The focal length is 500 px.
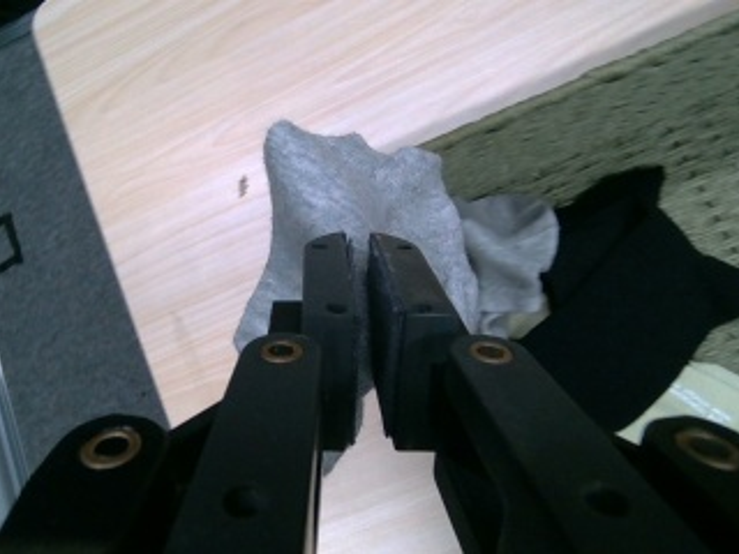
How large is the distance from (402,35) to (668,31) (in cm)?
17.5

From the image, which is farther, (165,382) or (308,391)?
(165,382)

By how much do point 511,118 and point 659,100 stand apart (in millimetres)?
120

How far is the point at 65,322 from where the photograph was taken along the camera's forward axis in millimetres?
1012

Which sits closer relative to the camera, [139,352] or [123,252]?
[123,252]

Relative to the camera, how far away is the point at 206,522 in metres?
0.05

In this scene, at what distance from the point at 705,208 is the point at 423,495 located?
251mm

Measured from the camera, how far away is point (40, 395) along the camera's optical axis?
1.00 meters

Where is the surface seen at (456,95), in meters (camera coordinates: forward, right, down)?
(0.354, 0.059, -0.126)

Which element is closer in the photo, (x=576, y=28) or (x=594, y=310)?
(x=594, y=310)

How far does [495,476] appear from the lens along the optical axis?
2.48 inches

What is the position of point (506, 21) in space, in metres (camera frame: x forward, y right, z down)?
(0.359, 0.095, -0.178)

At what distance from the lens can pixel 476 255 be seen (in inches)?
10.60

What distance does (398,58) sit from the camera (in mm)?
360

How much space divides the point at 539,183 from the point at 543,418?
0.30 metres

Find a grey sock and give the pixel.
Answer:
[354, 213]

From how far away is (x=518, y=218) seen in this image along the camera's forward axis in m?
0.31

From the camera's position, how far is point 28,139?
3.512 ft
